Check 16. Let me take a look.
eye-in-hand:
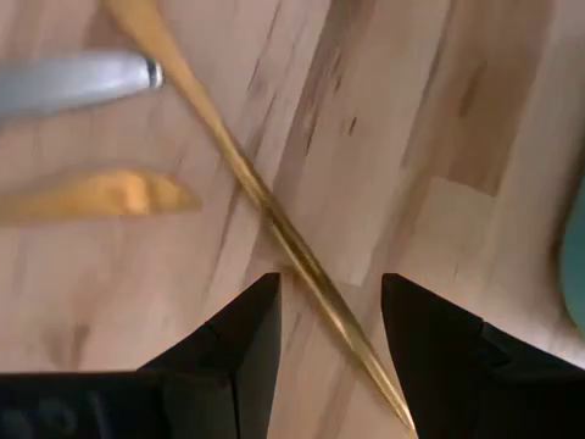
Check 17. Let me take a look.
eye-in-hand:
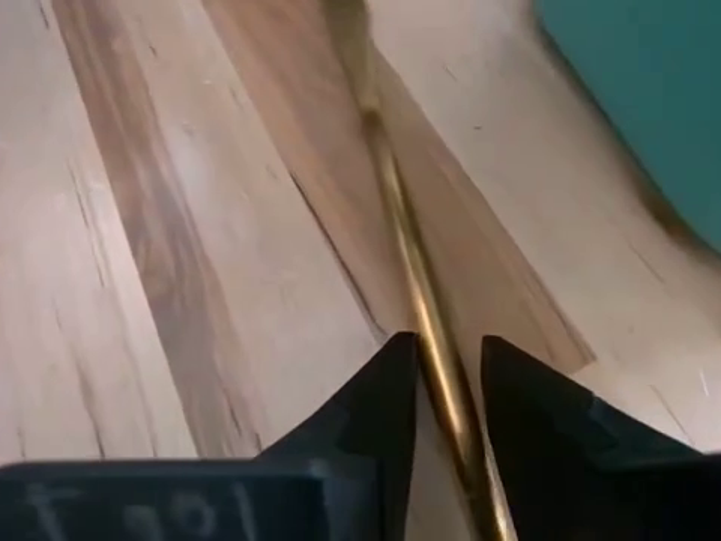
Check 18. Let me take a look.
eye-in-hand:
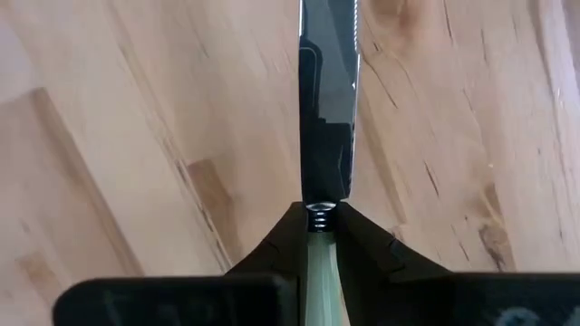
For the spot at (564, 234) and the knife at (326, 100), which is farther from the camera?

The spot at (564, 234) is further away.

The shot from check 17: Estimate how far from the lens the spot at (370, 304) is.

3.9 in from the camera.

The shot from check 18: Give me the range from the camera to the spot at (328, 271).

Its depth is about 3.9 in.

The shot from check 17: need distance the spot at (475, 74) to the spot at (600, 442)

It comes to 4.0 in.

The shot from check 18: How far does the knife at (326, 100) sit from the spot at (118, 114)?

Looks like 3.9 in.

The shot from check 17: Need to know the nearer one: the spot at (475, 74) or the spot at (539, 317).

That would be the spot at (539, 317).

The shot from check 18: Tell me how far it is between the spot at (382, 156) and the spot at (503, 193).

Close to 2.4 in.

